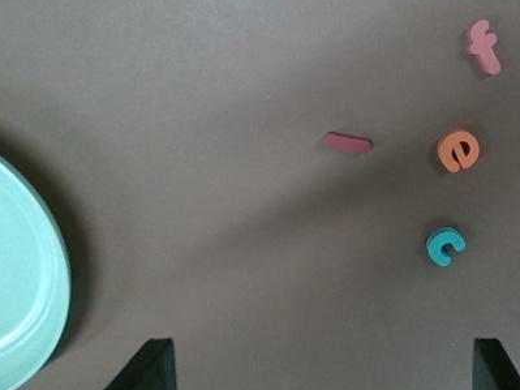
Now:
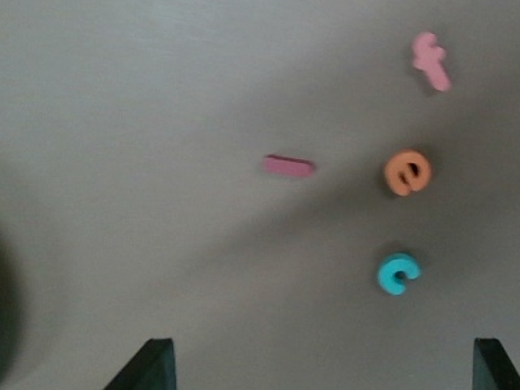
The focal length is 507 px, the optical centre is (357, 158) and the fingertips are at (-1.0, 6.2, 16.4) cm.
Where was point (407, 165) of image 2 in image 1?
[458, 144]
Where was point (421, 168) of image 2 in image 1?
[471, 147]
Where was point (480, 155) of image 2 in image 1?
out of view
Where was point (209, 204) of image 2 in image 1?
[272, 178]
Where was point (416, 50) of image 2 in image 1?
[471, 36]
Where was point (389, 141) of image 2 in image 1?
[442, 120]
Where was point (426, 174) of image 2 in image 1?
[476, 152]
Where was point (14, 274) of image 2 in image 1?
[91, 243]
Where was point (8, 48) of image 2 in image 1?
[95, 29]
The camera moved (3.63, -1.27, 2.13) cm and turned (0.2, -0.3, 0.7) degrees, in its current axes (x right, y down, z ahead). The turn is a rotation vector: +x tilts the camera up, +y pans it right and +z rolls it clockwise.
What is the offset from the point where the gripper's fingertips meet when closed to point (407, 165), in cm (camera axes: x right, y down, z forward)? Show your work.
In image 1: (458, 144)
Lens distortion: small
Corrected for the turn = (458, 144) rotated by (-0.2, 0.3, -0.7) degrees = (461, 145)
Shift in x = 461 - 407 = 54 px
Pixels from centre = 461 - 357 = 104 px
Depth = (focal length · move right - pixels from centre · move ahead) / shift = (507 · 3.63 - 104 · 2.13) / 54 = (1840.41 - 221.52) / 54 = 1618.89 / 54 = 30.0 cm
Right of the camera = (x - centre x) · depth / focal length = (407 - 357) · 30.0 / 507 = 3.0 cm
Down from the camera = (y - centre y) · depth / focal length = (165 - 158) · 30.0 / 507 = 0.4 cm
From the fingertips = (right, down, depth) - fingertips = (3.0, 0.4, 30.0) - (-1.0, 6.2, 16.4) = (4.0, -5.8, 13.6) cm
Between the fingers? no
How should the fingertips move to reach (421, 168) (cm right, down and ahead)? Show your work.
In image 1: (471, 147)
Lens distortion: small
Corrected for the turn = (471, 147) rotated by (-0.2, 0.3, -0.7) degrees = (474, 147)
Shift in x = 474 - 421 = 53 px
Pixels from centre = 474 - 357 = 117 px
Depth = (focal length · move right - pixels from centre · move ahead) / shift = (507 · 3.63 - 117 · 2.13) / 53 = (1840.41 - 249.21) / 53 = 1591.2 / 53 = 30.0 cm
Right of the camera = (x - centre x) · depth / focal length = (421 - 357) · 30.0 / 507 = 3.8 cm
Down from the camera = (y - centre y) · depth / focal length = (168 - 158) · 30.0 / 507 = 0.6 cm
From the fingertips = (right, down, depth) - fingertips = (3.8, 0.6, 30.0) - (-1.0, 6.2, 16.4) = (4.8, -5.6, 13.6) cm
Between the fingers? no
